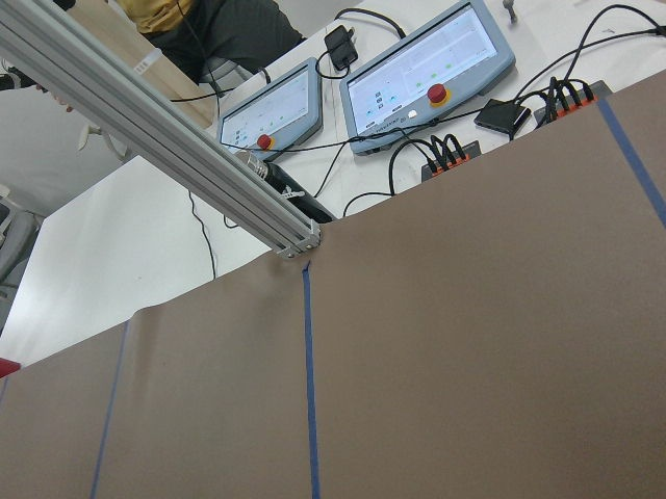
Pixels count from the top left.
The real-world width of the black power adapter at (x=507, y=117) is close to 65 millimeters.
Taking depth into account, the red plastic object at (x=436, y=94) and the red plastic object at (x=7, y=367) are 1203 millimeters apart.
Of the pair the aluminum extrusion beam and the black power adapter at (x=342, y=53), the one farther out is the black power adapter.
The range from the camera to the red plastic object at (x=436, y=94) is 754 millimeters.
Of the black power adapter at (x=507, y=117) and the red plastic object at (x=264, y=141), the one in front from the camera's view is the black power adapter.
